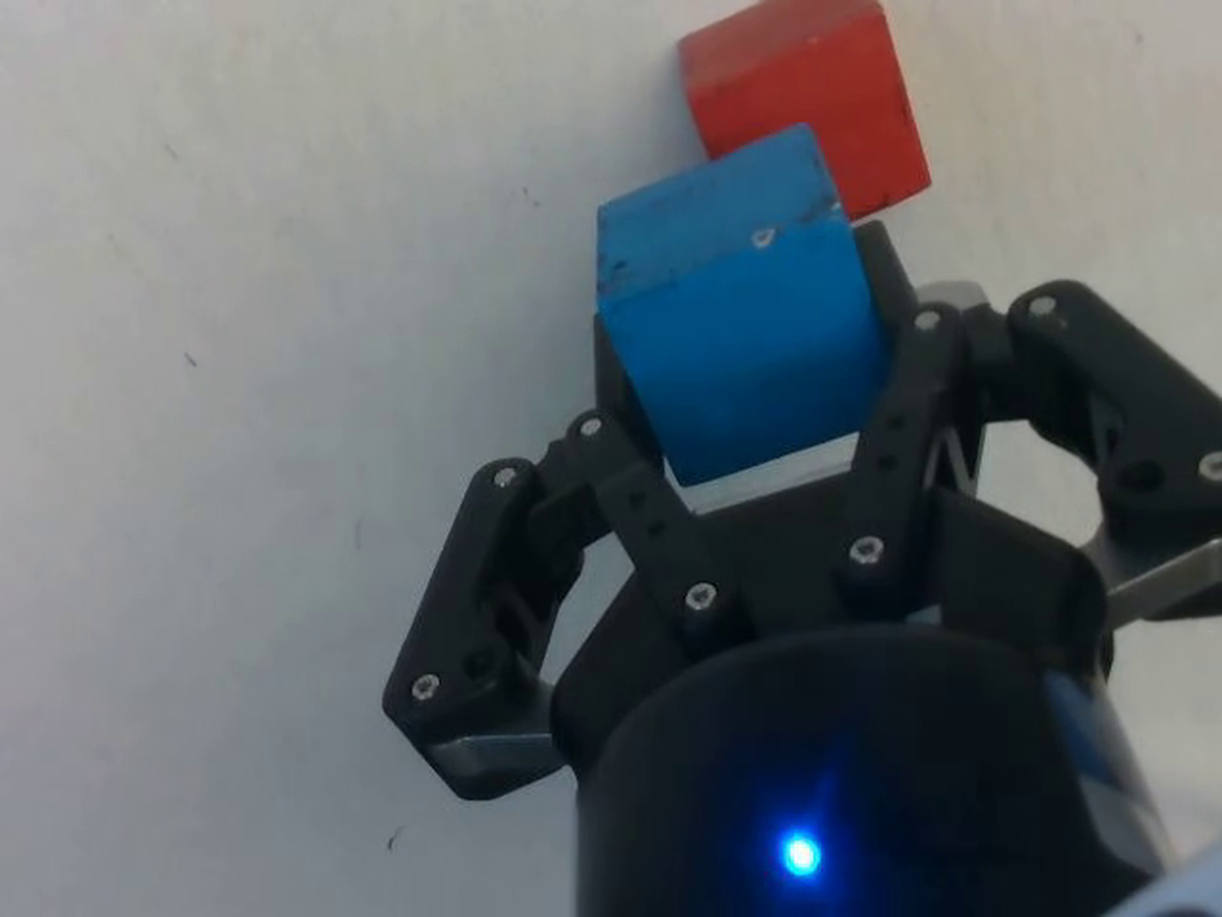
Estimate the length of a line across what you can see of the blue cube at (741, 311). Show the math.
Real size ≈ 4.4 cm
Endpoints: (619, 359), (859, 265)
Apparent size = √((859 - 619)² + (359 - 265)²) = 258 px
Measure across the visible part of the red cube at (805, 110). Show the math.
Real size ≈ 5.0 cm
Endpoints: (703, 139), (904, 83)
Apparent size = √((904 - 703)² + (139 - 83)²) = 209 px
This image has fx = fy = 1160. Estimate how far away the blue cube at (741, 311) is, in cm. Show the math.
Depth = focal length · real size / apparent size = 1160 · 4.4 / 258 = 19.8 cm
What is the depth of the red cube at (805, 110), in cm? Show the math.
Depth = focal length · real size / apparent size = 1160 · 5.0 / 209 = 27.8 cm
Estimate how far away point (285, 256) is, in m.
0.36
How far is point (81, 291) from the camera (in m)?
0.37
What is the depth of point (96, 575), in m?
0.44
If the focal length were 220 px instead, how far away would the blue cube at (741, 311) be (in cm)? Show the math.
Depth = focal length · real size / apparent size = 220 · 4.4 / 258 = 3.8 cm
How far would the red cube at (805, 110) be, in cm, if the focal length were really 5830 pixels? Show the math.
Depth = focal length · real size / apparent size = 5830 · 5.0 / 209 = 139.5 cm
